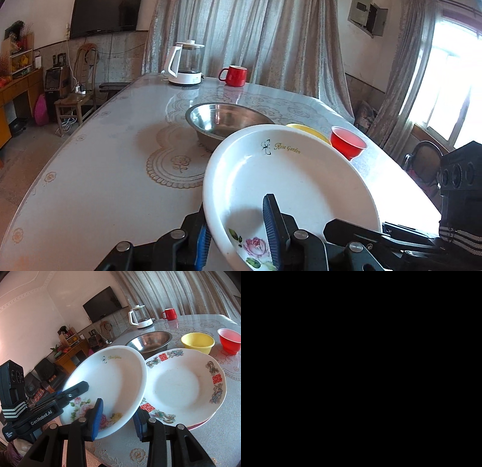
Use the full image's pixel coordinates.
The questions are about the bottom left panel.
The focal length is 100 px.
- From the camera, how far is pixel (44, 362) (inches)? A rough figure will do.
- 87 inches
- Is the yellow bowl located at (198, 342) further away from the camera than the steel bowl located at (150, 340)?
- no
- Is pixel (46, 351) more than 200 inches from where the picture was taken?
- no
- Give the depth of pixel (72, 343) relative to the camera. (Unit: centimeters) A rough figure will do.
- 292 centimeters
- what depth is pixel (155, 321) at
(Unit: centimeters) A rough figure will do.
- 70 centimeters
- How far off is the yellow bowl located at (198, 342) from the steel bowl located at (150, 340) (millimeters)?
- 182 millimeters
